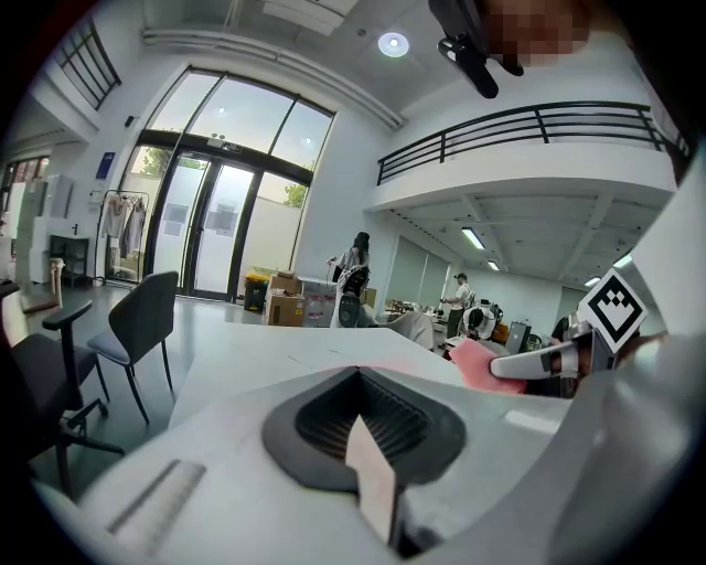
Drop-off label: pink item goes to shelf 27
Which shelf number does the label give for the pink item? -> The label says the pink item goes to shelf 27.
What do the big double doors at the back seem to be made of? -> They seem to be made of glass with dark frames.
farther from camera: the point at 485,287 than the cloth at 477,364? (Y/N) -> Y
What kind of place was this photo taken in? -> A large indoor workspace
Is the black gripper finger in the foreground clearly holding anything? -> No, it doesn't clearly appear to be holding anything.
